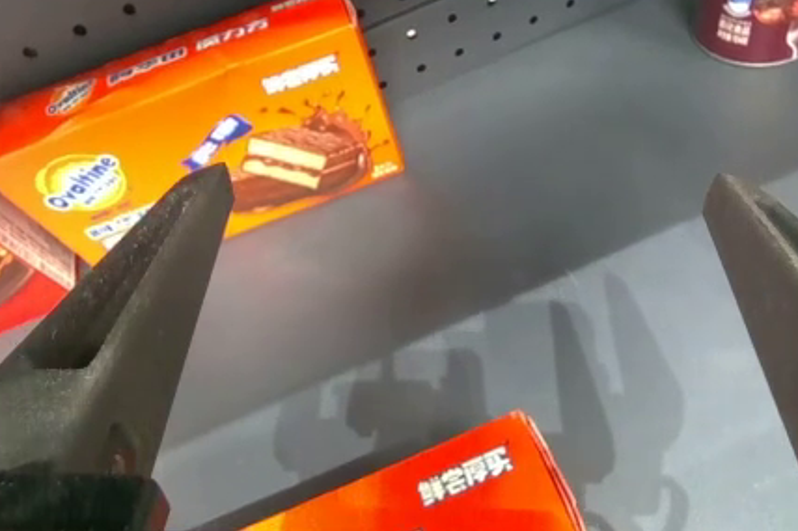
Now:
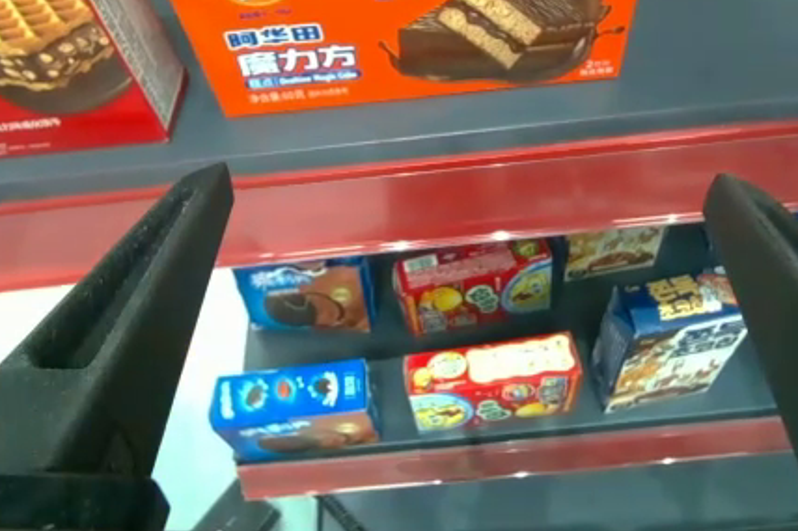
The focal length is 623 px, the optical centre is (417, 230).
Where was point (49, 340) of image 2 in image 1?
on the gripper
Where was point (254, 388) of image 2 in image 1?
out of view
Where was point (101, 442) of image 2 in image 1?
on the gripper
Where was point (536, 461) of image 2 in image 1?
out of view
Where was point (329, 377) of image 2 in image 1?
out of view
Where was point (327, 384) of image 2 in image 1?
out of view
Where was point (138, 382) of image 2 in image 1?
on the gripper
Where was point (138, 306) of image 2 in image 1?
on the gripper
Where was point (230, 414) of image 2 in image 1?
out of view
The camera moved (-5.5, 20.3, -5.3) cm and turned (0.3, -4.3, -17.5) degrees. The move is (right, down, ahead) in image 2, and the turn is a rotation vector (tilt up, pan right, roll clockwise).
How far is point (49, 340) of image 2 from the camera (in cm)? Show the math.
Match in image 1: it moves with the camera, so can't triangulate
Depth by eye ~ 8.3 cm
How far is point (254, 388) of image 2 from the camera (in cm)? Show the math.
Match in image 1: out of view, so can't triangulate
Depth by eye ~ 54.2 cm
